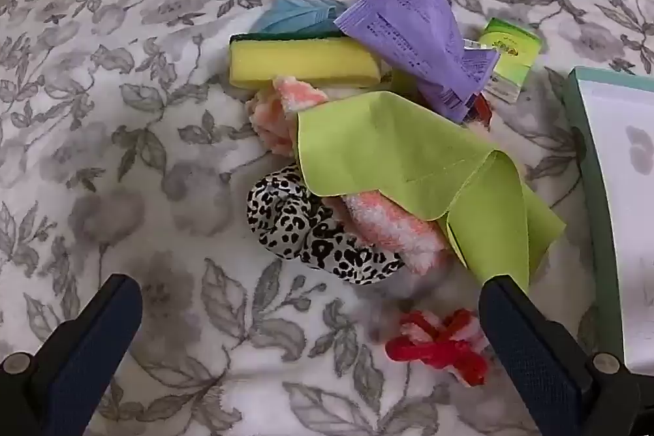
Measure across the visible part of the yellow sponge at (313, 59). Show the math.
True span ≈ 8.6 cm
Edge pixels: (230, 61), (374, 59)
Span in the image = sqrt((374 - 230)^2 + (61 - 59)^2) = 144 px
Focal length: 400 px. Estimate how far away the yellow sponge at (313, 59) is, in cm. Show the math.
Distance = focal length * true span / span in the image = 400 * 8.6 / 144 = 23.9 cm
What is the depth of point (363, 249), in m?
0.20
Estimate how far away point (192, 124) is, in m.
0.30
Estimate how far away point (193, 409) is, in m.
0.19
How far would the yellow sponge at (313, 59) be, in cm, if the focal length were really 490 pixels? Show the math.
Distance = focal length * true span / span in the image = 490 * 8.6 / 144 = 29.3 cm
